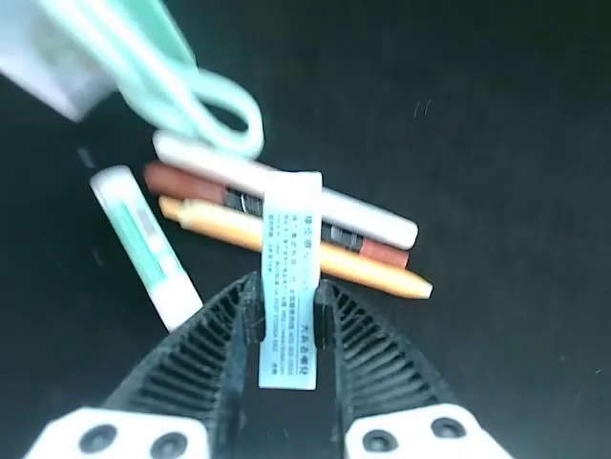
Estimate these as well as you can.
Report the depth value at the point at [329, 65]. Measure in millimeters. 263 mm.
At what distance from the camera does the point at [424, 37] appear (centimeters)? 26.8 cm.
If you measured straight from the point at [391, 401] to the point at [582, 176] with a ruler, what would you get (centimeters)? 23.7 cm.
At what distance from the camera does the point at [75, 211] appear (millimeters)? 243 mm.
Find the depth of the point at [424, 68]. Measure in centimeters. 26.5 cm.
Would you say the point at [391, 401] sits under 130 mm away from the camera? Yes.
